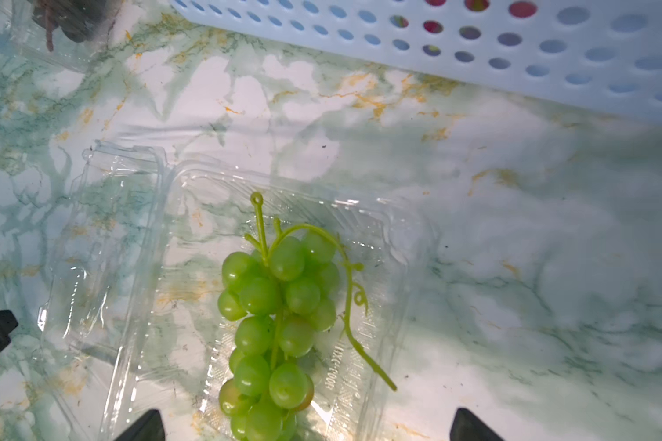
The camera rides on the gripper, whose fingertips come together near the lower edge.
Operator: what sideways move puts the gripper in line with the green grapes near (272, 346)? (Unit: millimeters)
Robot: left 15
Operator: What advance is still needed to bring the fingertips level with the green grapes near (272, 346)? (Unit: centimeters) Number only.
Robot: 5.3
